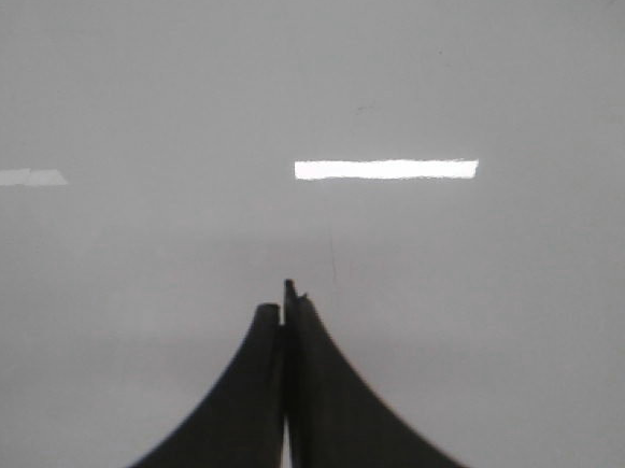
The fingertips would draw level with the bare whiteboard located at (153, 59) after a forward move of 24.0 centimeters.
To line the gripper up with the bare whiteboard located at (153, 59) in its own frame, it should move 8.2 centimeters left and 3.5 centimeters up.
